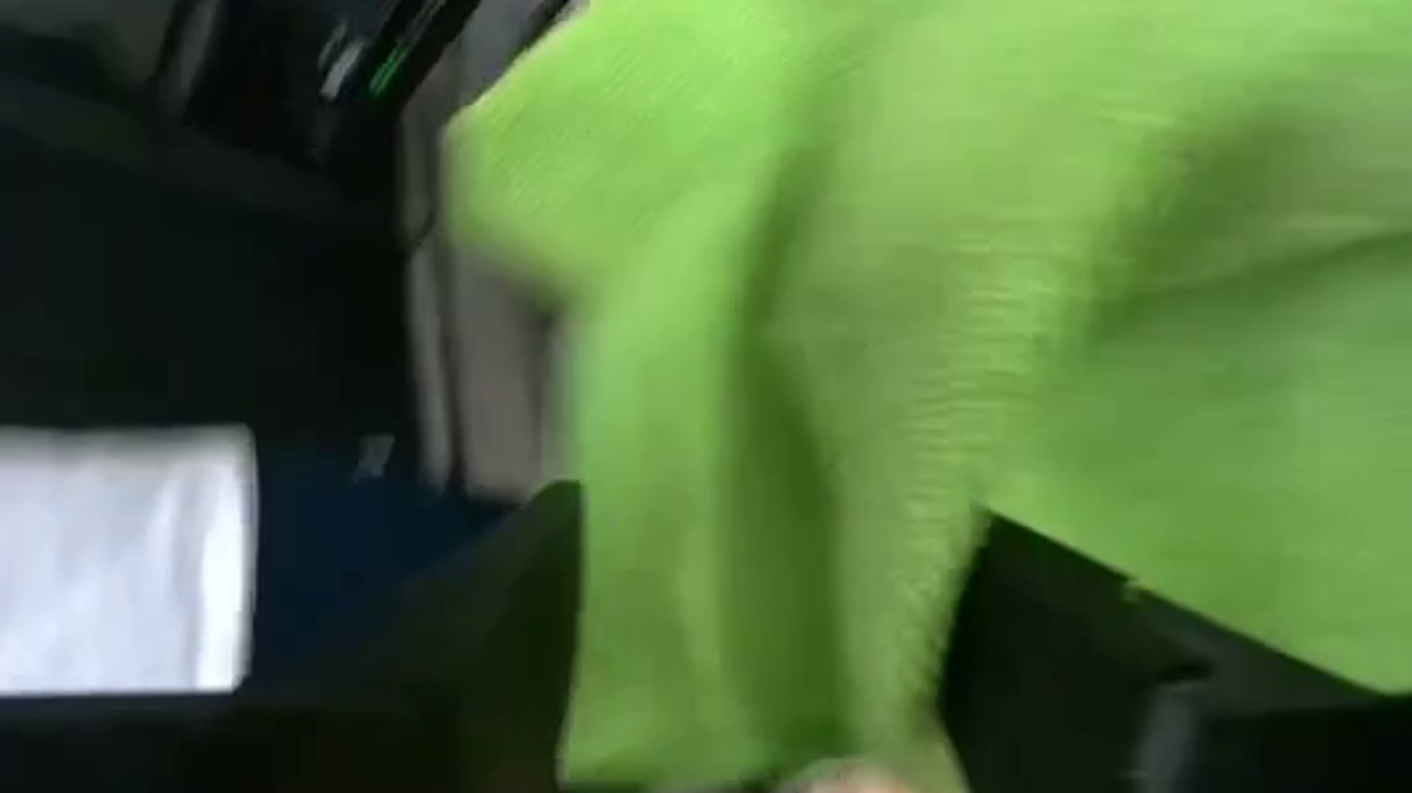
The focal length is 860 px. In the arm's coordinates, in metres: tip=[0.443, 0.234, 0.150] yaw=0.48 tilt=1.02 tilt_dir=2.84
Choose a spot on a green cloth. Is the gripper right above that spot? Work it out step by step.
Green cloth: at (1007, 233)
Spot straight below the gripper: (793, 523)
Gap right in the image ≈ 0.035 m
Gap up in the image ≈ 0.030 m
Image right, in the arm's axes = (cos(yaw), sin(yaw)) = (cos(0.48), sin(0.48)) = (0.887, 0.462)
Image up, in the arm's axes = (-sin(yaw), cos(yaw)) = (-0.462, 0.887)
Move = gap right × image right + gap up × image up = 0.035 × (0.887, 0.462) + 0.030 × (-0.462, 0.887) = (0.017, 0.043) m
Goal = tip + move = (0.443, 0.234) + (0.017, 0.043) = (0.460, 0.277) m
Distance to move = √(0.017² + 0.043²) = 0.046 m
Lined up (within 0.02 m)? 0.046 ≥ 0.02, so no
